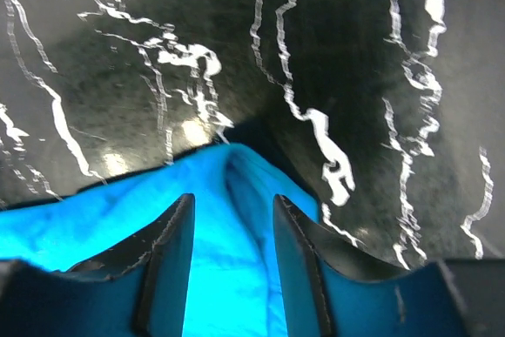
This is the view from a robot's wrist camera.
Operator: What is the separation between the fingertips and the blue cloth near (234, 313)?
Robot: Approximately 9.4 centimeters.
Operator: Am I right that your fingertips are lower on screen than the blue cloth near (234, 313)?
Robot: No.
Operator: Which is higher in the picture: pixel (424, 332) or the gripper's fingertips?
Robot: The gripper's fingertips.
